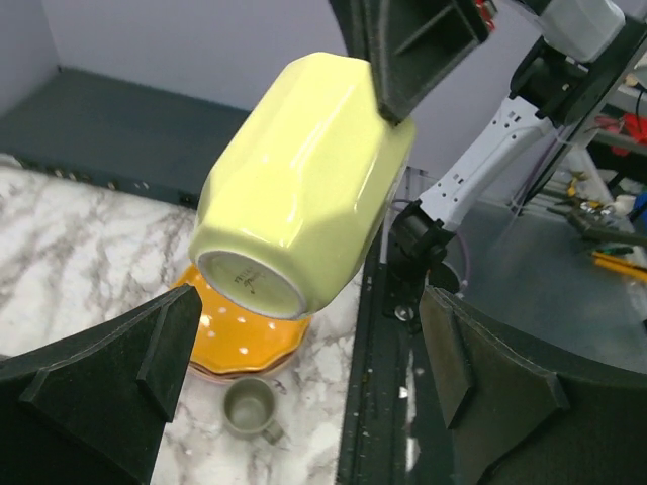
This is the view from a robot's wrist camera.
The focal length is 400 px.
Prompt: Is the end effector positioned to the right of the orange plate at (237, 341)?
Response: Yes.

Prompt: Camera-relative depth: does the yellow-green mug move closer or farther to get to the orange plate at (237, 341)?
Response: Farther.

Prompt: Is the distance from the gripper's pointing line to the yellow-green mug more than 1 cm?
Response: Yes.

Prompt: In the image, to move the yellow-green mug to the orange plate at (237, 341), is the direction down or up?
Response: Down.

